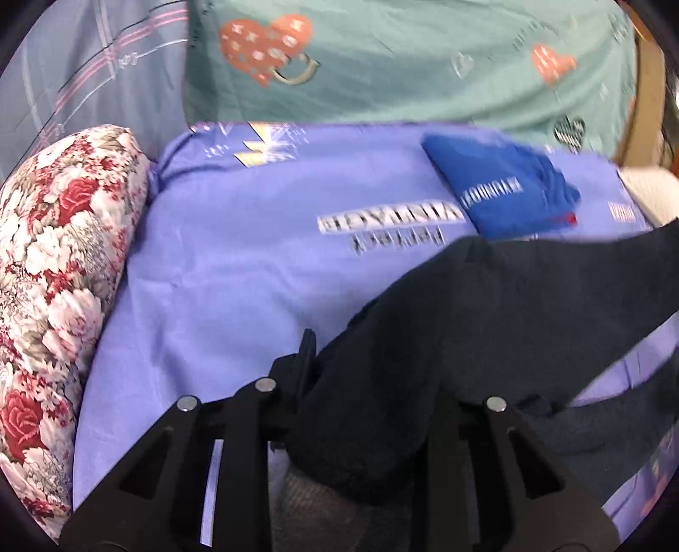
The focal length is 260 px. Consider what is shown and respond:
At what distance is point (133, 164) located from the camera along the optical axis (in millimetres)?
266

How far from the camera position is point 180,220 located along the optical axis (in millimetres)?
296

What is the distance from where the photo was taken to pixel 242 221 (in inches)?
11.23

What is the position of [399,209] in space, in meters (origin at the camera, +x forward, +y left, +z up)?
(0.290, -0.069, 0.071)

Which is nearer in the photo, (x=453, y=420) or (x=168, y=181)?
(x=453, y=420)

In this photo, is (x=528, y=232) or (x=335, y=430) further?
(x=528, y=232)

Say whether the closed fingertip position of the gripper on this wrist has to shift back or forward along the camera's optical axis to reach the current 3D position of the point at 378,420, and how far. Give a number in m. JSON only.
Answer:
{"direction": "back", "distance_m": 0.056}

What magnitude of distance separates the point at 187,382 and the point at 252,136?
364 mm

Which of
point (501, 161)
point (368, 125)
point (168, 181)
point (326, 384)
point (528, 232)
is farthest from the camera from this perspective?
point (368, 125)

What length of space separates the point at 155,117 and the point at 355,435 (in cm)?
47.6

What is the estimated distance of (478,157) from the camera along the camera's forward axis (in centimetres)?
29.5

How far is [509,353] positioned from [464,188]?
221mm

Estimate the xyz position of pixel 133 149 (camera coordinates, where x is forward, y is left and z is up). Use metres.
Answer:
(0.262, 0.301, 0.177)

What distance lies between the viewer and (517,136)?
0.405 meters

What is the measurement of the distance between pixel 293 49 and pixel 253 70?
0.075 meters

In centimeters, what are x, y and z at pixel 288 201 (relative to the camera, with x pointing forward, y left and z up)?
(29.9, 6.0, 8.2)

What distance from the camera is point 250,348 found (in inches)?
8.21

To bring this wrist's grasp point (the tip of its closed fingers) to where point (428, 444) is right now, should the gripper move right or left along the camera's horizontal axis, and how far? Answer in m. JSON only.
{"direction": "right", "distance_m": 0.025}

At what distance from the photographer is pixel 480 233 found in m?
0.263

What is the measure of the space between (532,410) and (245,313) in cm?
24.6

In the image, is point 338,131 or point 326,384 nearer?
point 326,384

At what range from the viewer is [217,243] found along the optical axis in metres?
0.270

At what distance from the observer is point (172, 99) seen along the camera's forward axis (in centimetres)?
27.0

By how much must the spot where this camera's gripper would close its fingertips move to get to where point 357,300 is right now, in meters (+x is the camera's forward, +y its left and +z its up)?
(0.101, -0.017, 0.008)

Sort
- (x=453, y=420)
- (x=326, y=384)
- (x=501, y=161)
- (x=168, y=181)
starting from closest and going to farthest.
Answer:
1. (x=453, y=420)
2. (x=326, y=384)
3. (x=501, y=161)
4. (x=168, y=181)

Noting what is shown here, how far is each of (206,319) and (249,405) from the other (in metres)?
0.183

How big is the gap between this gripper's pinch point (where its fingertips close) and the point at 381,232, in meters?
0.158
